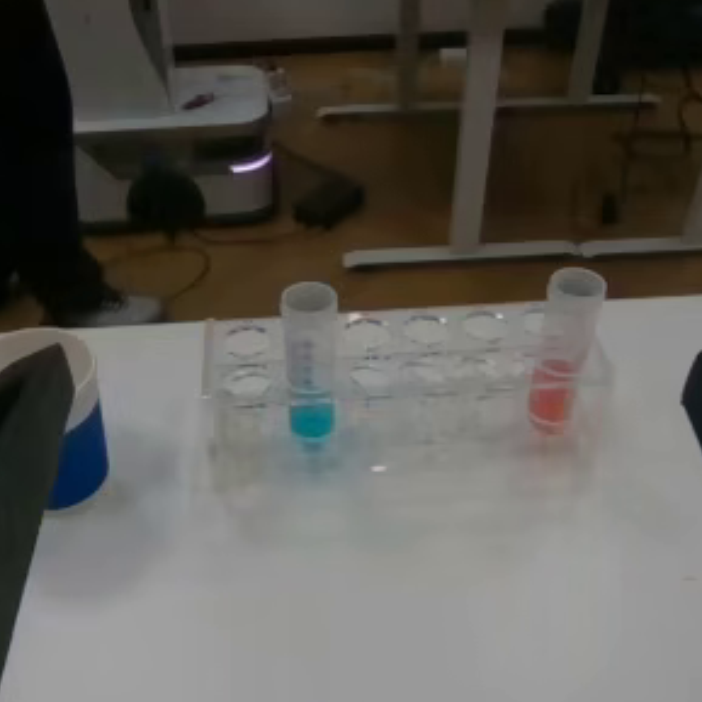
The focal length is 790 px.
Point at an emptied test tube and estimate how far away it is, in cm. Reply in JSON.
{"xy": [576, 287], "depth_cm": 43.2}
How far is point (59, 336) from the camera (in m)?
0.453
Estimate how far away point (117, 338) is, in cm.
58.8
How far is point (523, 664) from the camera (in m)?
0.391
